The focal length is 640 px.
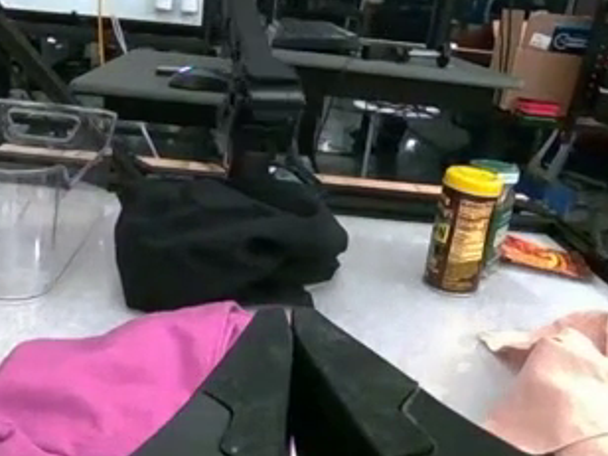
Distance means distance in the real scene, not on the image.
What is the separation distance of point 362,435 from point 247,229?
42.7 cm

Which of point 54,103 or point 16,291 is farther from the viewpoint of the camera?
point 54,103

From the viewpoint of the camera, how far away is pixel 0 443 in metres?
0.279

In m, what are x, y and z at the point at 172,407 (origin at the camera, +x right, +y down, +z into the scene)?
(-0.071, 0.096, 0.336)

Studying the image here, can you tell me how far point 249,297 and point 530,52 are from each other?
1.873 metres

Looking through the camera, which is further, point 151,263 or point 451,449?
point 151,263

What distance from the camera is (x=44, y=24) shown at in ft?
8.866

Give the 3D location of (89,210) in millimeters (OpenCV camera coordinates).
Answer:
(-207, -17, 599)

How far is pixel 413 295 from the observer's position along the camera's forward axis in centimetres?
58.6

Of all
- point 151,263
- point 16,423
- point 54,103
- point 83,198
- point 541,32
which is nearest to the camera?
point 16,423

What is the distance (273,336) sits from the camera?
91mm

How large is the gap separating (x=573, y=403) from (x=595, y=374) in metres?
0.028

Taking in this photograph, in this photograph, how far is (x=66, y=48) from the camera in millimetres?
2728

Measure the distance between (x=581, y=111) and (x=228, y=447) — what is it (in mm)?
2109

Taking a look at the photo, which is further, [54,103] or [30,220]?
[54,103]

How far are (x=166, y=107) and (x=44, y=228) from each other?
1.914 ft

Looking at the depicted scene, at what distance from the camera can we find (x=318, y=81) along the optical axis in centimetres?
108.0

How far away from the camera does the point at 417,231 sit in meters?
0.752

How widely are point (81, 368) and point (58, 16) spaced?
275.2cm

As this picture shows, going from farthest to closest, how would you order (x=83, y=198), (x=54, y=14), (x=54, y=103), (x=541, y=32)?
(x=54, y=14) → (x=541, y=32) → (x=54, y=103) → (x=83, y=198)

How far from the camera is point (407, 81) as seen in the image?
3.623ft

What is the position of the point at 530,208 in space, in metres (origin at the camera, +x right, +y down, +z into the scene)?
(0.280, -0.025, 0.844)

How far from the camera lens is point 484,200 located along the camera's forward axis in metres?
0.578
